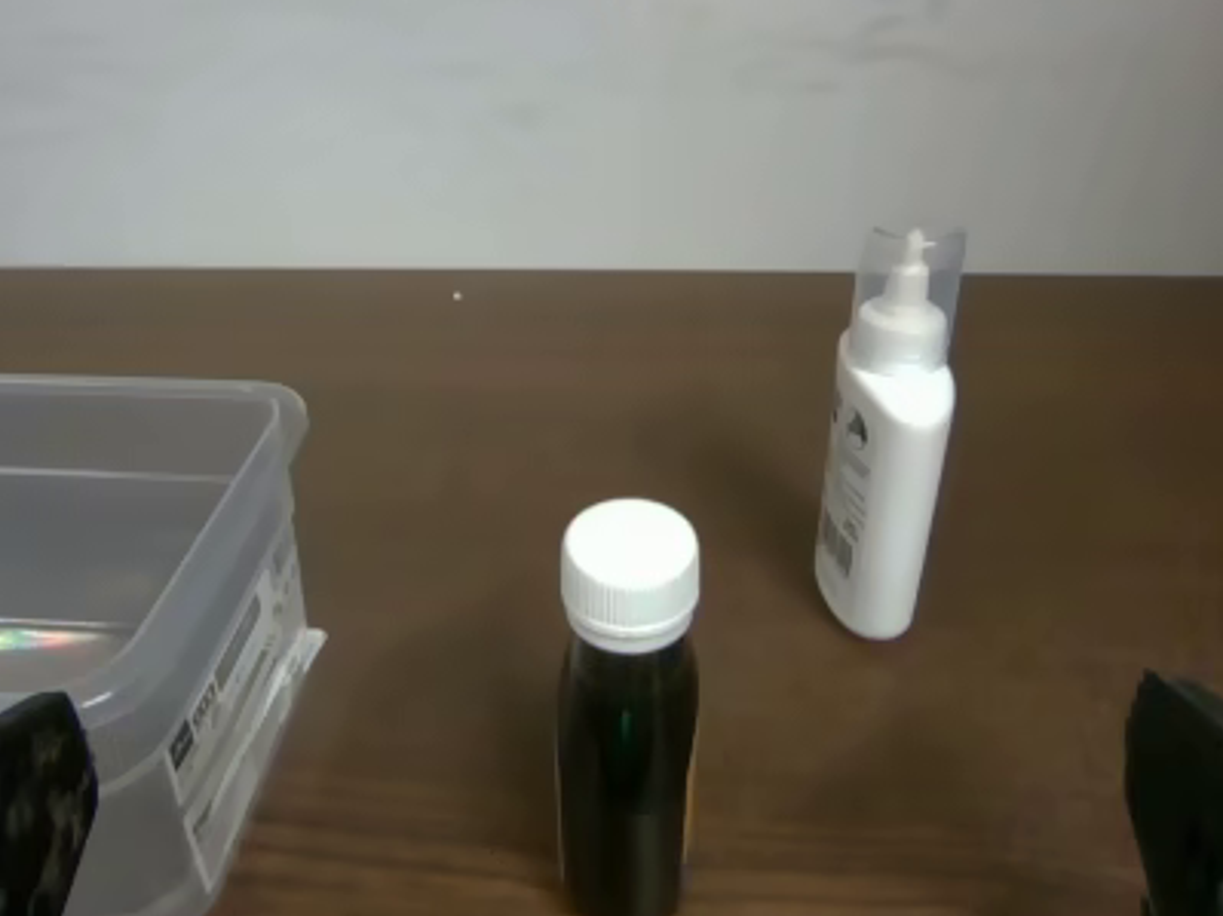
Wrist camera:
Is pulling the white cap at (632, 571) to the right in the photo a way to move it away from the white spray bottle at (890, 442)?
no
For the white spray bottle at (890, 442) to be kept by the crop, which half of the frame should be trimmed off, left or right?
left
